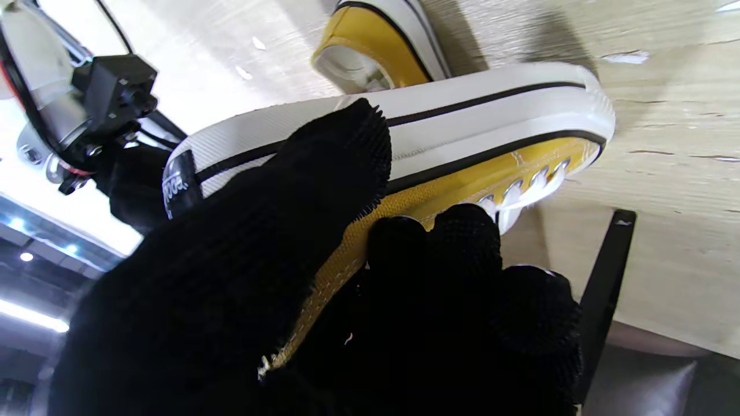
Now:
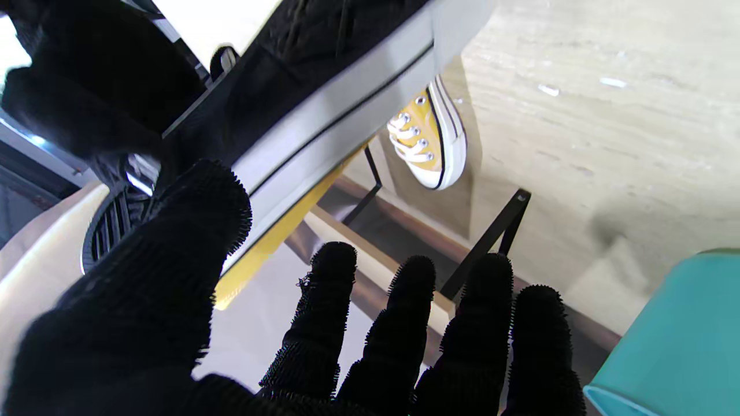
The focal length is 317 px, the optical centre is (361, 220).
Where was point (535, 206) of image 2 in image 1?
[643, 228]
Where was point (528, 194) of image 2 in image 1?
[632, 215]
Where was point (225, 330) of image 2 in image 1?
out of view
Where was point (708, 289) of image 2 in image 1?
out of view
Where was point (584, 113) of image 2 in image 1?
[702, 72]
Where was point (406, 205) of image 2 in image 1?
hidden
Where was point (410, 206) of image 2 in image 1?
hidden
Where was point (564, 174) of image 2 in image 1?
[687, 173]
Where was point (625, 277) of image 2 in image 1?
out of view
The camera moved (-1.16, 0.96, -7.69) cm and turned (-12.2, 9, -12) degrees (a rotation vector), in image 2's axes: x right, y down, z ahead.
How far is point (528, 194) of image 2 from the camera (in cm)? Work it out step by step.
Match in image 1: (632, 215)
Lens distortion: small
Without the rotation = (632, 215) rotated by (12.2, -9, 12) degrees = (560, 198)
Disparity in x = 560 - 528 = 32 px
Pixels from centre = 560 - 361 = 199 px
Depth = (focal length · move right - pixels from centre · move ahead) / disparity = (317 · (-1.16) - 199 · (-7.69)) / 32 = (-367.72 - (-1530.31)) / 32 = 1162.59 / 32 = 36.3 cm
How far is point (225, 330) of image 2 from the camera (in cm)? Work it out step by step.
Match in image 1: out of view, so can't triangulate
Depth by eye ≈ 62.6 cm
